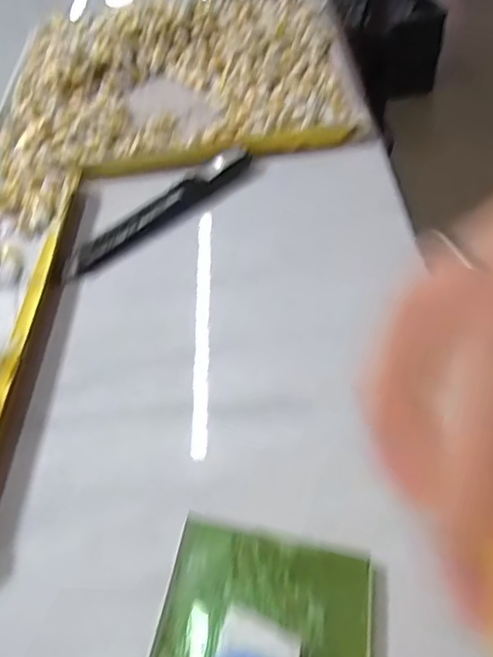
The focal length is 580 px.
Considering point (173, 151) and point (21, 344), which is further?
point (173, 151)

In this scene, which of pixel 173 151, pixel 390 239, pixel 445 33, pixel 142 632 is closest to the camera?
pixel 142 632

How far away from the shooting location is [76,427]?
241 millimetres

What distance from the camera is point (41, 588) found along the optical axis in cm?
19.9

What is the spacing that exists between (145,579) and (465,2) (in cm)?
172.0

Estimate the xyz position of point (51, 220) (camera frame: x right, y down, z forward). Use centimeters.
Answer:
(-10.9, -6.1, 32.4)

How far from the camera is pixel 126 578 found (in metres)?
0.198

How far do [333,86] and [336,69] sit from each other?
0.058ft

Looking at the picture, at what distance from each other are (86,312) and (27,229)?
7.8 cm

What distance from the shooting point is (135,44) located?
0.439 m

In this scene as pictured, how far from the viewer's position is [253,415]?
0.238 meters

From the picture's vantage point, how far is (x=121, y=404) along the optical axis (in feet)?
0.816

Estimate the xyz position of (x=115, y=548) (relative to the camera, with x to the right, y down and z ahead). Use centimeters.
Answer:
(-4.6, 7.7, 20.5)

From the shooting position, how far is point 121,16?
0.434 metres

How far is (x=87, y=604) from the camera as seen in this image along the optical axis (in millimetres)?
194

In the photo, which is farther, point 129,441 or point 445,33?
point 445,33

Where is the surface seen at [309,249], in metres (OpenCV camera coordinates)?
(0.032, -0.040, 0.300)

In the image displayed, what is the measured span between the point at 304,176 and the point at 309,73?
0.104 metres

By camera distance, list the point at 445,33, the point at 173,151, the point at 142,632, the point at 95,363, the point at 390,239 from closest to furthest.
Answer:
the point at 142,632
the point at 95,363
the point at 390,239
the point at 173,151
the point at 445,33

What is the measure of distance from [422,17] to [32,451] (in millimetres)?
1803

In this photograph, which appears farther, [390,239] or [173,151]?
[173,151]

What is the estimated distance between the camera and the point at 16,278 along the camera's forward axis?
299 millimetres

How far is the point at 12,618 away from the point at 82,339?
0.121 metres
